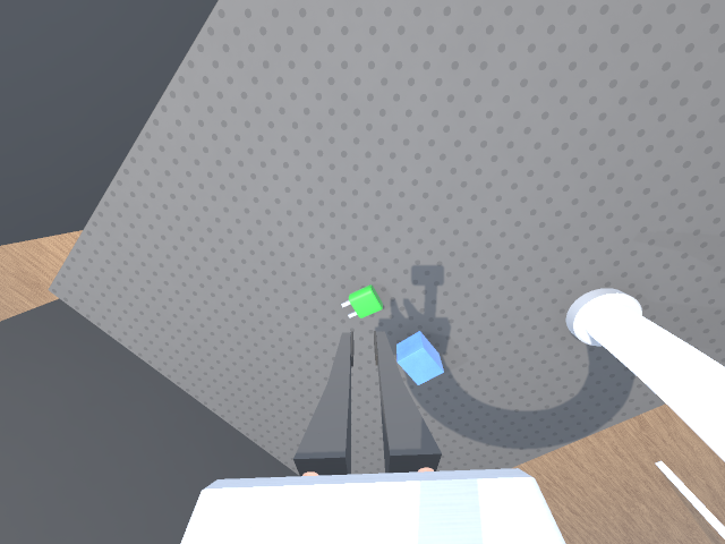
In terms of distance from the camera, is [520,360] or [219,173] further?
[520,360]

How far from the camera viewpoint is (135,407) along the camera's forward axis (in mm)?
525

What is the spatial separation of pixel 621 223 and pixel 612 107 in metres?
0.147

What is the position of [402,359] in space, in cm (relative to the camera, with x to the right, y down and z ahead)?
(6.3, 13.8, 40.2)

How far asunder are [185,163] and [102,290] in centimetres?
30.1

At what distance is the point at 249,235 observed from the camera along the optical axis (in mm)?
399

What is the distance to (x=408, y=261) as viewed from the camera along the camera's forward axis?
39.1 cm

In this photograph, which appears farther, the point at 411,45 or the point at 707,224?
the point at 707,224

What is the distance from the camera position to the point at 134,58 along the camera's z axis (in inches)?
15.62

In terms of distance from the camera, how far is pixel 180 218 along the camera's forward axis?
399 mm

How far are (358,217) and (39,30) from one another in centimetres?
42.7

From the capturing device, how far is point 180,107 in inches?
13.49

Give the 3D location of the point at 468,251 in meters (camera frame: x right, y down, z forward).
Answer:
(0.156, -0.031, 0.377)

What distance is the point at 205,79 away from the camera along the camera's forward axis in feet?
1.078

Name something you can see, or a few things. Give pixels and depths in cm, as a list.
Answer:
- charger (364, 302): 39.7 cm
- block (419, 358): 39.9 cm

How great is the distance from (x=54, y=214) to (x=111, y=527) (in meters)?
0.572

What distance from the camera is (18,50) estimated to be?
298mm

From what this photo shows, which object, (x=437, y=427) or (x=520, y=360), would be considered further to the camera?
(x=437, y=427)
